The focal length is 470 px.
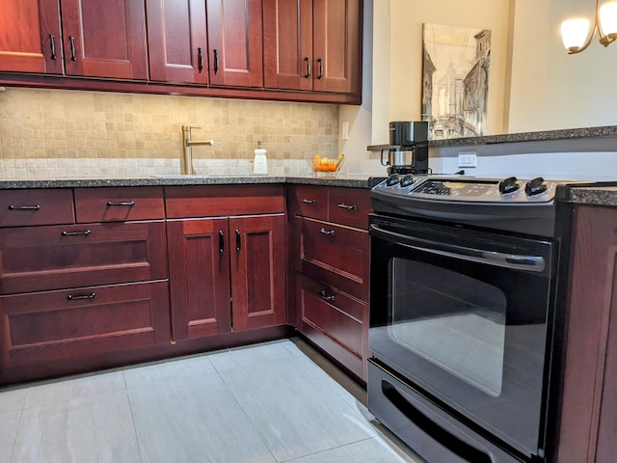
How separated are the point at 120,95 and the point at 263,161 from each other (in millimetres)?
856

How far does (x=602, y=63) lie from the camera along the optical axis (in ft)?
9.71

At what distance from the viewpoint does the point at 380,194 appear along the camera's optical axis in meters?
1.60

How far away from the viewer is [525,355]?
110cm

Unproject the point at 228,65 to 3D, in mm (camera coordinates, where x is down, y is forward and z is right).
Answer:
(-876, 2457, -419)

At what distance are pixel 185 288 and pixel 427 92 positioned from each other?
1.80 meters

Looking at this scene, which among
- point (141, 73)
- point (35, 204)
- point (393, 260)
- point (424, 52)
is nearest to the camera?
point (393, 260)

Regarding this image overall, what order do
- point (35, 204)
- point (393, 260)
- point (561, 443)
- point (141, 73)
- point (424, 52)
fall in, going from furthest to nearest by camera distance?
point (424, 52) → point (141, 73) → point (35, 204) → point (393, 260) → point (561, 443)

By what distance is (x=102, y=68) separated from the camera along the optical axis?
2.23 metres

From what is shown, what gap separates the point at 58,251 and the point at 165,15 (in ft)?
4.07

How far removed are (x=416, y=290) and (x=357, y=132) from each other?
1.59 meters

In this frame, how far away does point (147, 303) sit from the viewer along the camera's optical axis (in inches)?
86.6

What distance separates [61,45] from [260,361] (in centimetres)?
175

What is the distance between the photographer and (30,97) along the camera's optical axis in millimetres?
2383

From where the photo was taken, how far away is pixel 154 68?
2.32m

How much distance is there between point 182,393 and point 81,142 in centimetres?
144

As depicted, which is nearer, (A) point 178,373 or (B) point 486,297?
(B) point 486,297

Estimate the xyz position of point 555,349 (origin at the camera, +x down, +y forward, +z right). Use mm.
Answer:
(270, 1064, 565)

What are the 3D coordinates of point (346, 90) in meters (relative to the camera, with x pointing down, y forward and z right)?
(-0.83, 2.73, 0.22)

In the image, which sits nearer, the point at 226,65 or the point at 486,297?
the point at 486,297

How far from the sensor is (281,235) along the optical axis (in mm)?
2426

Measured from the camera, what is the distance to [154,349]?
2301 millimetres

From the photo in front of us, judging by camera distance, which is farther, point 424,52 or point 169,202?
point 424,52
